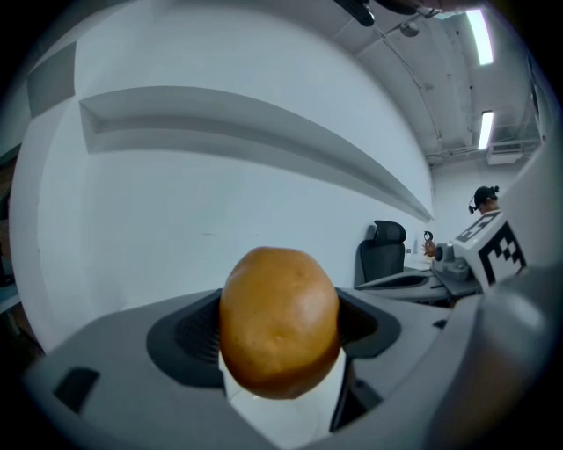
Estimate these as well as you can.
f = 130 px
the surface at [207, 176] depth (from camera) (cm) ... 41
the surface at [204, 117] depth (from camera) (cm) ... 37
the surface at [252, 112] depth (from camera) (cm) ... 37
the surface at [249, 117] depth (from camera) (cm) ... 40
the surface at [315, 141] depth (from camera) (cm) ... 53
